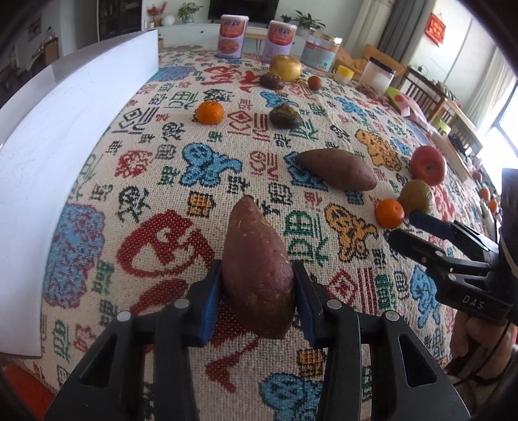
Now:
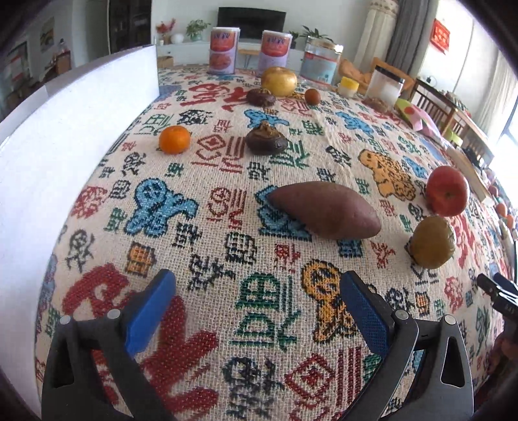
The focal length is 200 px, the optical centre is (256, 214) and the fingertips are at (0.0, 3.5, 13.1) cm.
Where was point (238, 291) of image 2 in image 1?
[284, 223]
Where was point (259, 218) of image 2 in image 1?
[289, 173]
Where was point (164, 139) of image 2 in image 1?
[202, 112]
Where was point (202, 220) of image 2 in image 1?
[247, 174]
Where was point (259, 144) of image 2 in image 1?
[281, 120]
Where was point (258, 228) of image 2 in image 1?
[290, 180]
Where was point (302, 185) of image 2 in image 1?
[321, 150]
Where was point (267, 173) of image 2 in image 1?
[289, 142]
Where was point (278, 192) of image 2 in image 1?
[303, 155]
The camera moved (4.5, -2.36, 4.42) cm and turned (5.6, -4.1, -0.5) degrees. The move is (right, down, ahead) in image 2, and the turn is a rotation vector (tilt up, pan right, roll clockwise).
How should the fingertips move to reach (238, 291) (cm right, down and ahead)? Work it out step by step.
Match in image 1: (284, 223)
Lens distortion: small
With the camera's turn undone = (284, 223) rotated by (-5.6, 4.1, 0.5) degrees = (299, 243)
Parallax in x = 299 - 238 = 61 px
Pixels from centre = 299 - 256 = 43 px
Depth = (focal length * move right - pixels from centre * move ahead) / parallax = (200 * 4.5 - 43 * 4.42) / 61 = (900 - 190.06) / 61 = 709.94 / 61 = 11.6 cm
Right of the camera ~ -1.1 cm
Down from the camera ~ 4.7 cm
Offset = (right, down, depth) - fingertips = (-1.1, 4.7, 11.6) - (0.0, 3.5, 13.1) = (-1.1, 1.2, -1.5) cm
Between the fingers? yes
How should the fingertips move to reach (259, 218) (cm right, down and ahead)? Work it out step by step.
Match in image 1: (289, 173)
Lens distortion: small
With the camera's turn undone = (289, 173) rotated by (-5.6, 4.1, 0.5) degrees = (304, 193)
Parallax in x = 304 - 259 = 45 px
Pixels from centre = 304 - 256 = 48 px
Depth = (focal length * move right - pixels from centre * move ahead) / parallax = (200 * 4.5 - 48 * 4.42) / 45 = (900 - 212.16) / 45 = 687.84 / 45 = 15.3 cm
Right of the camera = (x - centre x) * depth / focal length = (259 - 256) * 15.3 / 200 = 0.2 cm
Down from the camera = (y - centre y) * depth / focal length = (218 - 214) * 15.3 / 200 = 0.3 cm
Offset = (right, down, depth) - fingertips = (0.2, 0.3, 15.3) - (0.0, 3.5, 13.1) = (0.2, -3.2, 2.2) cm
Between the fingers? no
